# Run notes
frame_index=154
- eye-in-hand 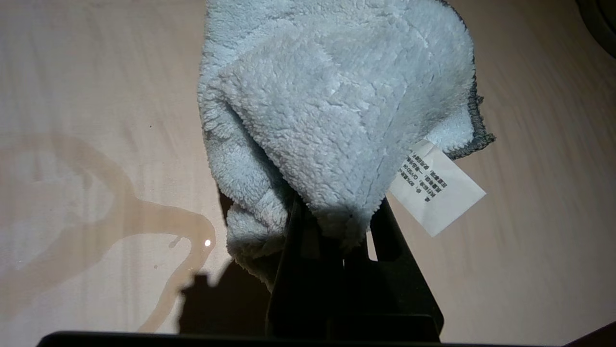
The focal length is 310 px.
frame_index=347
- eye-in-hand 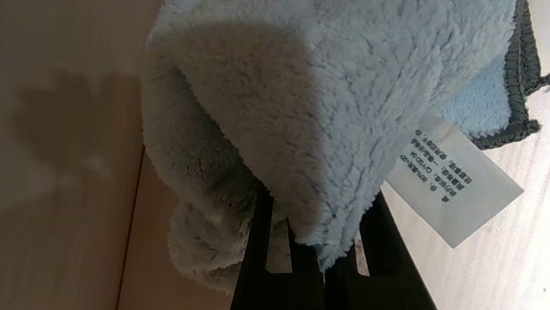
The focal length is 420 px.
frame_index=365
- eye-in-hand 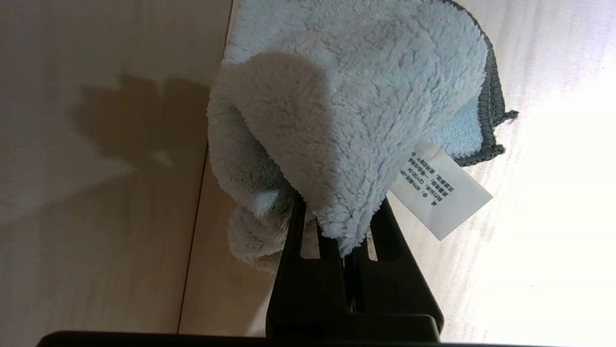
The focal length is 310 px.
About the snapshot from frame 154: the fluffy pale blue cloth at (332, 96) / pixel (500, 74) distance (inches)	11.8
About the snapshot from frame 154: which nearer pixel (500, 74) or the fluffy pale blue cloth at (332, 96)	fluffy pale blue cloth at (332, 96)
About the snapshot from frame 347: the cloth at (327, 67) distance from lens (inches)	3.2
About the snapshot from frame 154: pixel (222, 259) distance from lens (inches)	7.9
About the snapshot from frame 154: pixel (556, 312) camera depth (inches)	10.0
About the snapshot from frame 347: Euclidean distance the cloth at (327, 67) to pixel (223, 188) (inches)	1.7
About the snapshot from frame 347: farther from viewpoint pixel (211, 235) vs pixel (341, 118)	pixel (211, 235)
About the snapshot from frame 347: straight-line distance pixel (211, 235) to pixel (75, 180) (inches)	3.5
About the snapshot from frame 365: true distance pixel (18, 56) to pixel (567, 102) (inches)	10.5
